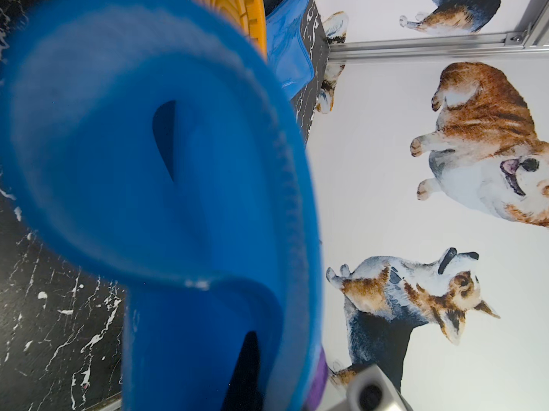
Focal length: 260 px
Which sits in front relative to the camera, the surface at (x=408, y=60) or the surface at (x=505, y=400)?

surface at (x=505, y=400)

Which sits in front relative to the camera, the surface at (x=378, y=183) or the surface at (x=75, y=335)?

surface at (x=75, y=335)

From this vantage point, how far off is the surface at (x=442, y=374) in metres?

0.540

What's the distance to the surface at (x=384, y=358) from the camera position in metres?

0.584

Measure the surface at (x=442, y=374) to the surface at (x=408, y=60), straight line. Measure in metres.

0.672

